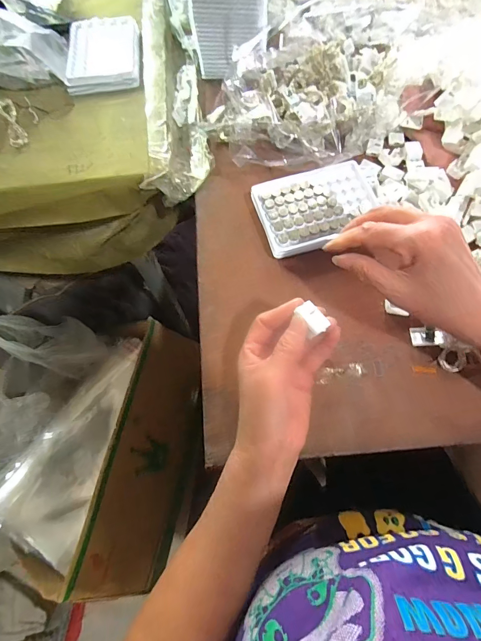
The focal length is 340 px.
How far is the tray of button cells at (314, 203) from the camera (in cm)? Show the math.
Endpoints: (261, 225), (376, 195)
Real size ≈ 13.5 cm
Apparent size = √((376 − 261)² + (225 − 195)²) = 119 px
Distance from the camera = focal length × real size ÷ apparent size = 340 × 13.5 ÷ 119 = 38.6 cm
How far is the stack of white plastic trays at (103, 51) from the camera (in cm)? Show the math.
Endpoints: (103, 17), (103, 93)
Real size ≈ 10.4 cm
Apparent size = 93 − 17 = 76 px
Distance from the camera = focal length × real size ÷ apparent size = 340 × 10.4 ÷ 76 = 46.5 cm
